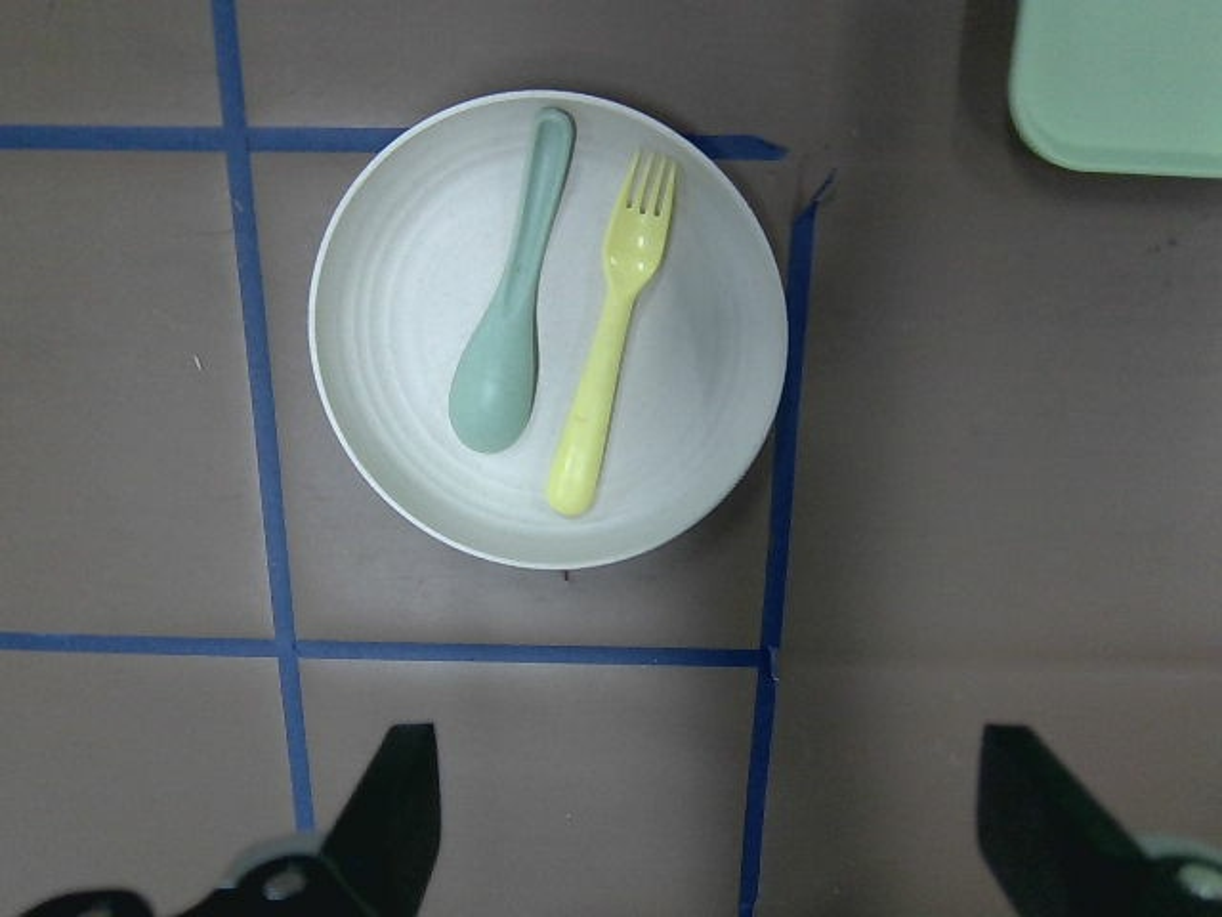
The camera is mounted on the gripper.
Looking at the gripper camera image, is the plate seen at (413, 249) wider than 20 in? no
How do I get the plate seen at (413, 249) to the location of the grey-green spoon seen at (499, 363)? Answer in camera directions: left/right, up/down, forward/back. right: 1.4 in, down: 1.9 in, forward: 0.5 in
